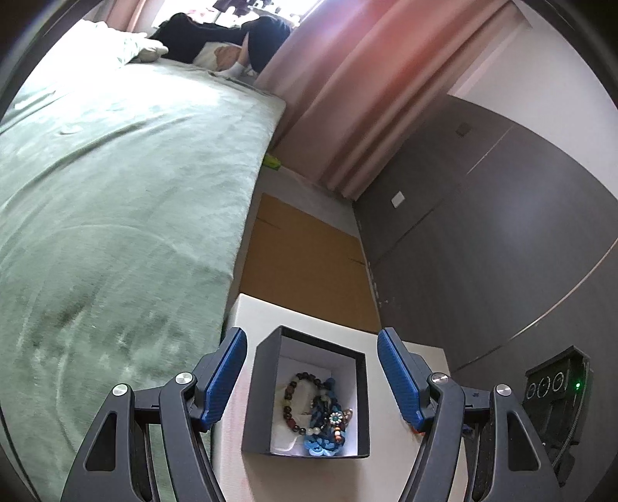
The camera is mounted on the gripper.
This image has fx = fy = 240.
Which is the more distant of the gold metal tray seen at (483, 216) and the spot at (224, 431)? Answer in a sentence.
This image doesn't seem to have a gold metal tray in it.
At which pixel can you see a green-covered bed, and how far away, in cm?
(115, 192), 23.0 cm
